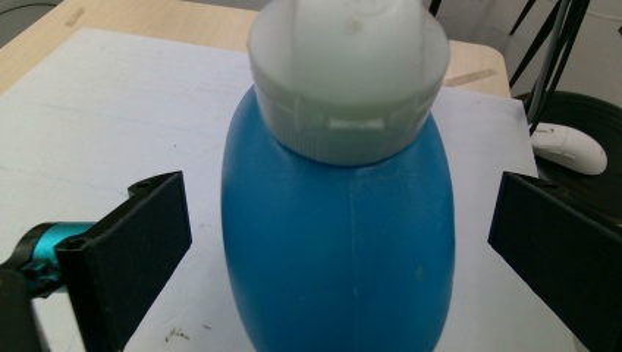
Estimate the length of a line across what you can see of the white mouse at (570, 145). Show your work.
Real size ≈ 5.6 cm
Opposite edges: (563, 164), (577, 129)
Size in the image = √((577 − 563)² + (164 − 129)²) = 38 px
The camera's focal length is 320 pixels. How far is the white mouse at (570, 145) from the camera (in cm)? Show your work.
Distance = focal length × real size ÷ size in the image = 320 × 5.6 ÷ 38 = 47.2 cm
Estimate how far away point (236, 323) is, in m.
0.199
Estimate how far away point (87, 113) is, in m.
0.300
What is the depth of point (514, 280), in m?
0.217
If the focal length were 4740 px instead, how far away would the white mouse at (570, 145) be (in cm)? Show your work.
Distance = focal length × real size ÷ size in the image = 4740 × 5.6 ÷ 38 = 698.5 cm
